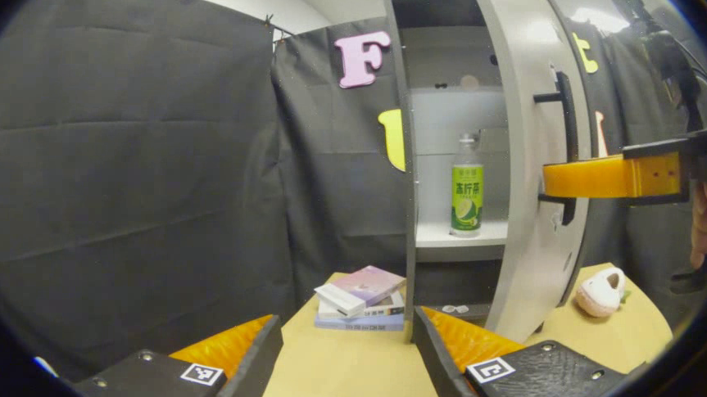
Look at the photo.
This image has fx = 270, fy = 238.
[INFO] pixel (283, 358) distance from lens: 22.3 inches
[INFO] pixel (162, 120) depth from viewpoint: 28.4 inches
[INFO] pixel (420, 130) distance from viewpoint: 29.8 inches
[INFO] estimated 3D distance, pixel (290, 340) to pixel (162, 120): 37.1 inches
